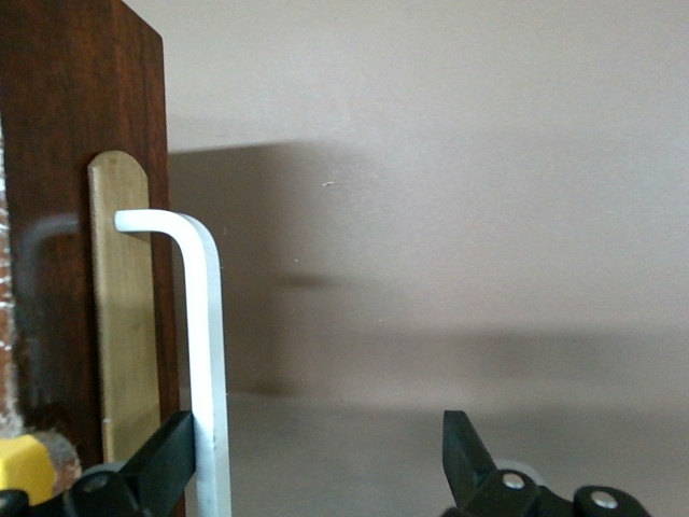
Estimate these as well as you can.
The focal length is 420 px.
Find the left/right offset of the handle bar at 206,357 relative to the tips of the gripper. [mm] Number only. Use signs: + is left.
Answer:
+38
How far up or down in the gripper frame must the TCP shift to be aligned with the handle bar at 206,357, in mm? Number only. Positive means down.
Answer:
-32
